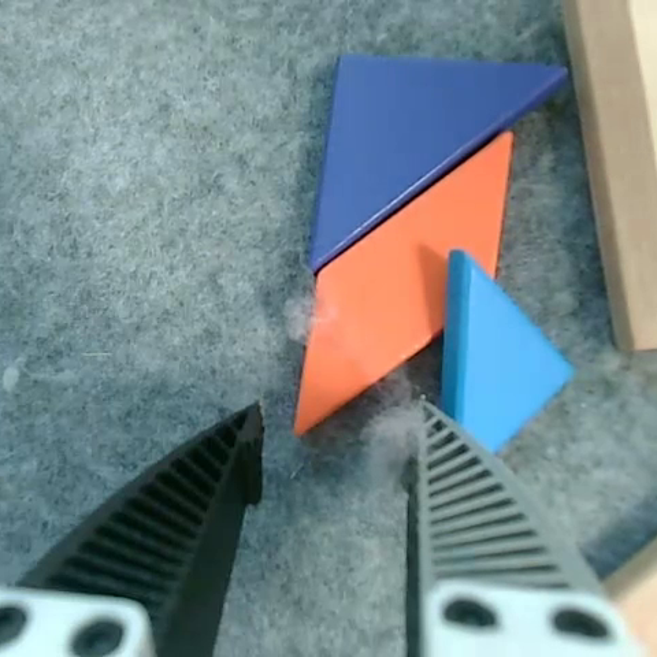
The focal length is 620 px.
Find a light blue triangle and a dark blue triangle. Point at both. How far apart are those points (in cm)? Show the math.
Light blue triangle: pixel (496, 362), depth ≈ 11.5 cm
Dark blue triangle: pixel (415, 129), depth ≈ 12.7 cm
Gap in the image plane ≈ 4.9 cm
Depth gap = 12.7 - 11.5 = 1.2 cm
Distance = sqrt(gap in the image plane^2 + depth gap^2) = sqrt(4.9^2 + 1.2^2) = 5.0 cm
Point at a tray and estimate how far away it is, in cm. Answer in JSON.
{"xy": [641, 163], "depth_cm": 11.9}
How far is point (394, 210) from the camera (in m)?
0.127
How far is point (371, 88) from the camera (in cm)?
13.0
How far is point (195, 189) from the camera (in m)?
0.145
